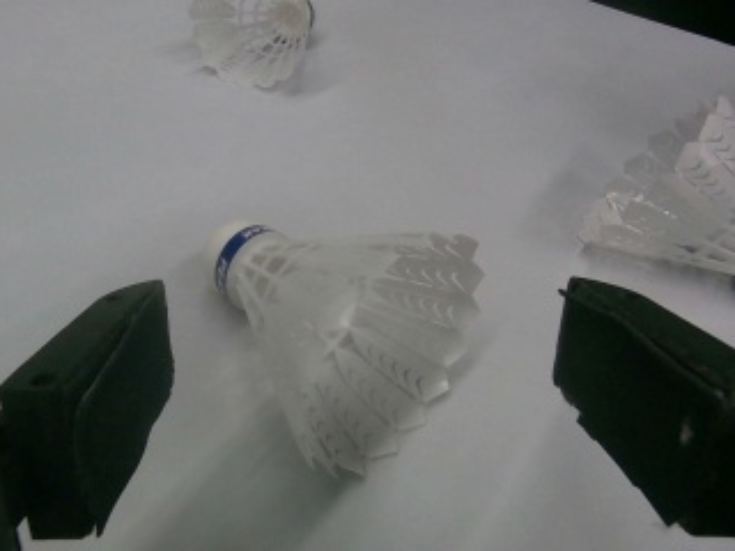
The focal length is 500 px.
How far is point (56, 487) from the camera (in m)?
0.06
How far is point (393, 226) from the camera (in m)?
0.20
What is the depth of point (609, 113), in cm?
27.5
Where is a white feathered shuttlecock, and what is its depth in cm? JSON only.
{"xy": [352, 379], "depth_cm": 14.9}
